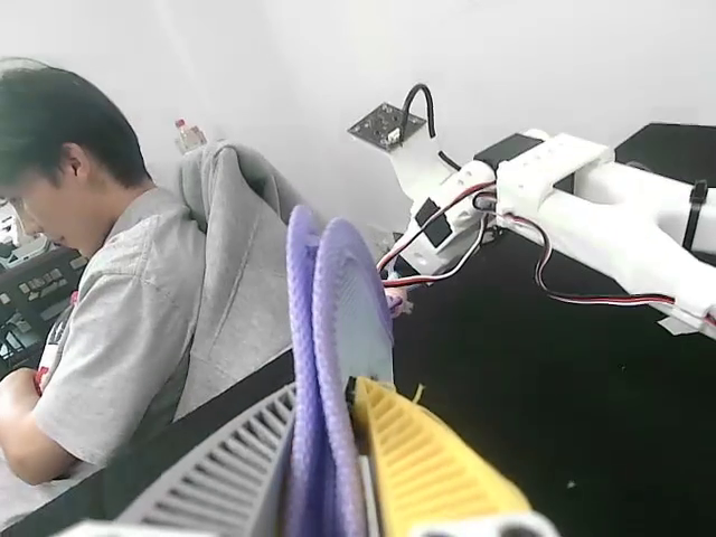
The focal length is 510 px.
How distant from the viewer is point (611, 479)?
0.328 m

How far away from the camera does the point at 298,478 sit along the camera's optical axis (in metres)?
0.099

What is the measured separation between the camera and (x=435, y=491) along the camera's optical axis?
8.8 cm

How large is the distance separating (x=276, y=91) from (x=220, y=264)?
3.516 ft

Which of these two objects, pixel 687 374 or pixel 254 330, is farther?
pixel 254 330

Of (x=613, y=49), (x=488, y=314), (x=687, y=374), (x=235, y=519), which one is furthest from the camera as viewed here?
(x=613, y=49)

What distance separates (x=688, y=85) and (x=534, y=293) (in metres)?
0.450

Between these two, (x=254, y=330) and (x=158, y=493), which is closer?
(x=158, y=493)

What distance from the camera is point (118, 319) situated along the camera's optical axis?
23.39 inches

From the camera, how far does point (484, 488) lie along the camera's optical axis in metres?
0.086

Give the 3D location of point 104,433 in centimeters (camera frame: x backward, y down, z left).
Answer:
(-56.7, 18.9, 26.8)

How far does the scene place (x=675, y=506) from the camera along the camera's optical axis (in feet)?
0.973

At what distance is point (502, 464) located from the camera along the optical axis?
0.369 m

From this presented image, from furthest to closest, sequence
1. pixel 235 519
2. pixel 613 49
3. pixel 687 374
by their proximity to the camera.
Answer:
pixel 613 49 > pixel 687 374 > pixel 235 519

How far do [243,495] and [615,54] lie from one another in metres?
0.915

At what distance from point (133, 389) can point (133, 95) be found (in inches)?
54.31

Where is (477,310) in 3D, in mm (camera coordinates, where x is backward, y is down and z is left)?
(-563, 52, -145)

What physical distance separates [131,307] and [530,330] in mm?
445

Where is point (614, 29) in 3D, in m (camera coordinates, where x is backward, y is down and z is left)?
(-0.782, -0.358, -0.412)

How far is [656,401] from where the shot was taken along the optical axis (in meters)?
0.369

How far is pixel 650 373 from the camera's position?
39.4 centimetres

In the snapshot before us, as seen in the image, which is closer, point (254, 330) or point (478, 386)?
point (478, 386)

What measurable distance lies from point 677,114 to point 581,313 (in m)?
0.476
